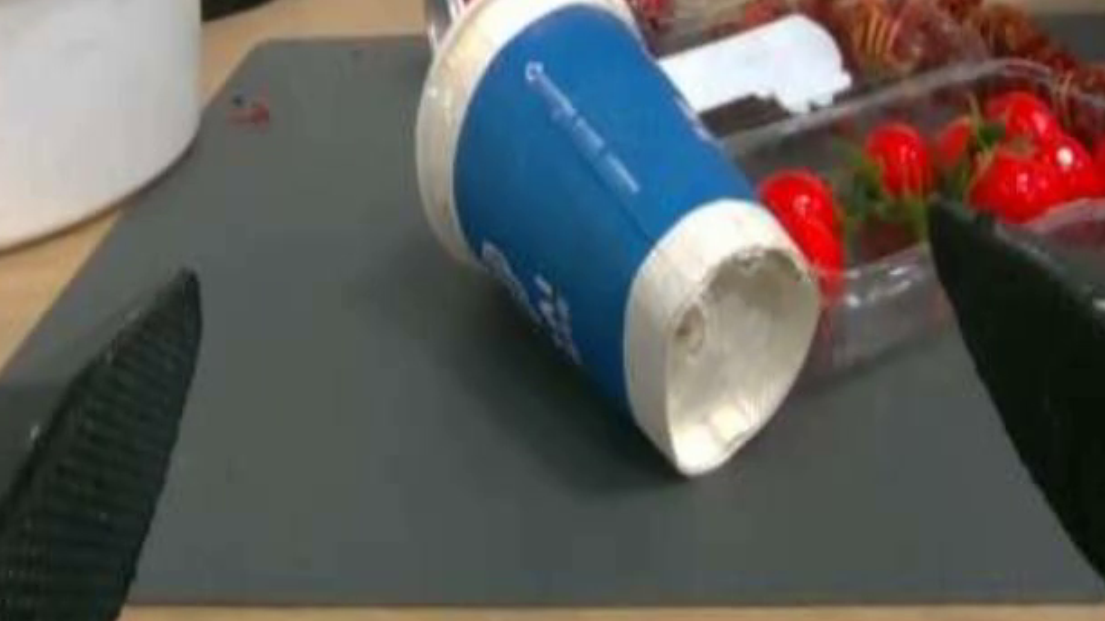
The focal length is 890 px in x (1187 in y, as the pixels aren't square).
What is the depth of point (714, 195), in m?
0.23
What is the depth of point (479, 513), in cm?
23.4
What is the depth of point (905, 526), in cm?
22.3
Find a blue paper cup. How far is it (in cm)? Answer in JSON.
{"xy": [573, 177], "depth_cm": 24.3}
